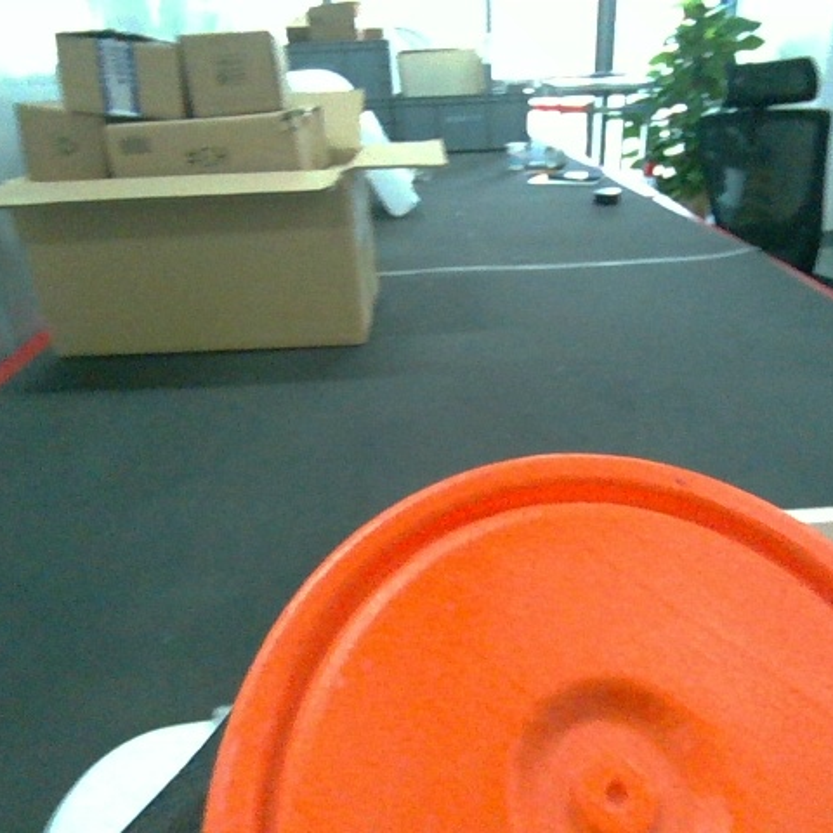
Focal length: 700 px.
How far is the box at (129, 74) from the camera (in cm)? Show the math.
True span ≈ 15.3 cm
Endpoints: (58, 68), (183, 79)
Apparent span = √((183 - 58)² + (79 - 68)²) = 125 px
Depth = focal length · true span / apparent span = 700 · 15.3 / 125 = 85.7 cm
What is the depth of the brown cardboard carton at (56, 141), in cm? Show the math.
True span ≈ 11.1 cm
Endpoints: (21, 141), (104, 141)
Apparent span = 104 - 21 = 83 px
Depth = focal length · true span / apparent span = 700 · 11.1 / 83 = 93.6 cm
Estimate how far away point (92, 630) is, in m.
0.541
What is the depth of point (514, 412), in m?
0.834
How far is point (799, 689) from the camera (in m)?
0.073
